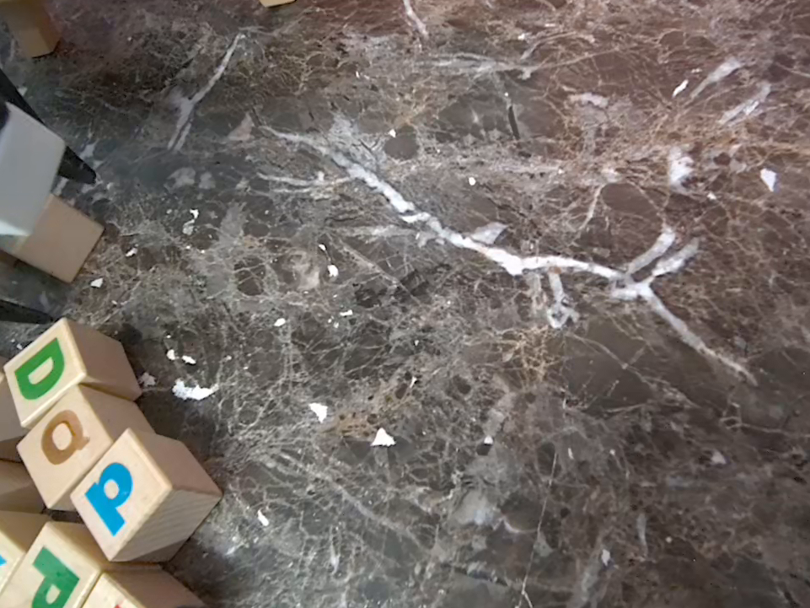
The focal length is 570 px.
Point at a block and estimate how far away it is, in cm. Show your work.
Location: (143, 496)
Opposite edges: (99, 460), (187, 537)
Apparent span = √((187 − 99)² + (537 − 460)²) = 117 px
Real span ≈ 3.9 cm
Depth = focal length × real span ÷ apparent span = 570 × 3.9 ÷ 117 = 19.0 cm
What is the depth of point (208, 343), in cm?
23.7
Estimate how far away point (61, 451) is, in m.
0.198
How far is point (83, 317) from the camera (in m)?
0.258
